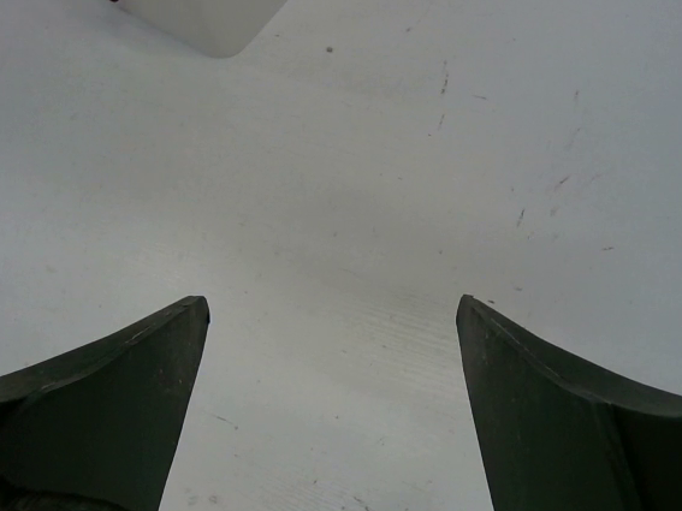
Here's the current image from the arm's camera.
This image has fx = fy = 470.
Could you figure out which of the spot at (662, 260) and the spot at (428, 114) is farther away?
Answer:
The spot at (428, 114)
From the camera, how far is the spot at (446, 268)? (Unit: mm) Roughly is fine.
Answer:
345 mm
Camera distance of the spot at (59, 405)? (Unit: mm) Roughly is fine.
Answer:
77 mm
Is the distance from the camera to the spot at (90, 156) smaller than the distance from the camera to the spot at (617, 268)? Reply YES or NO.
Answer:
NO
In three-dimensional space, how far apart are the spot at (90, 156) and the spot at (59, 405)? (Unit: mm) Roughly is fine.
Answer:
418 mm
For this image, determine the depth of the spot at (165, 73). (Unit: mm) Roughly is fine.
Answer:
451 mm
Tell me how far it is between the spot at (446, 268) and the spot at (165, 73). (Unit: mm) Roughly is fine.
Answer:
324 mm
